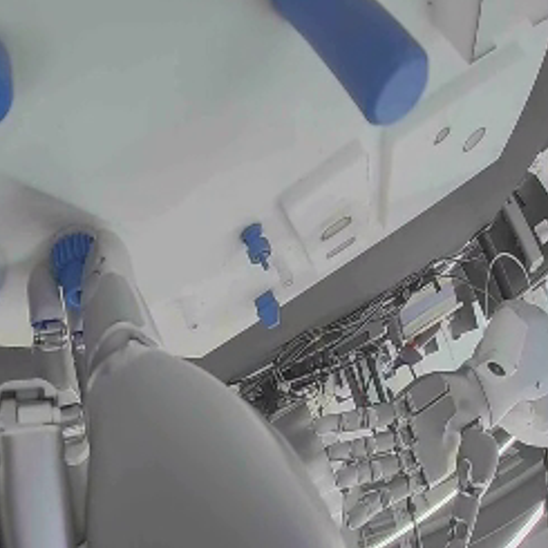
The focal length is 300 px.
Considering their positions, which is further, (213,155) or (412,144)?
(412,144)

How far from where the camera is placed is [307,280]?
0.309 m

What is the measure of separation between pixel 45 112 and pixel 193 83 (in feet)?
0.135

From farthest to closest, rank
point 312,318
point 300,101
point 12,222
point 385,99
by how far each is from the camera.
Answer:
point 312,318, point 300,101, point 12,222, point 385,99

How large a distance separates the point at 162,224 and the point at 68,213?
0.143ft

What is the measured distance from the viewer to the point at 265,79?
0.097 m

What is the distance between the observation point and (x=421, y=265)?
58.2cm

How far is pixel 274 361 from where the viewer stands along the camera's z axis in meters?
0.655

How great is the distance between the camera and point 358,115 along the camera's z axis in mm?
148

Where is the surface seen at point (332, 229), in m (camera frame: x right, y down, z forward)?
(0.041, -0.025, 0.215)

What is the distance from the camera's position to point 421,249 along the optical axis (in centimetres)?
47.5

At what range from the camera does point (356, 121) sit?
153 millimetres

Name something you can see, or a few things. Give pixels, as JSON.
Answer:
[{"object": "blue cylinder", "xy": [345, 32]}]

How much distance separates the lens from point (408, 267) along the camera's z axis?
537 mm

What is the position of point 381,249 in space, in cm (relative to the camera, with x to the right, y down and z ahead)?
(12.9, -2.6, 36.7)

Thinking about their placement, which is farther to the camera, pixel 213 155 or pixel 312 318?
pixel 312 318

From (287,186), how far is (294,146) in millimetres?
24
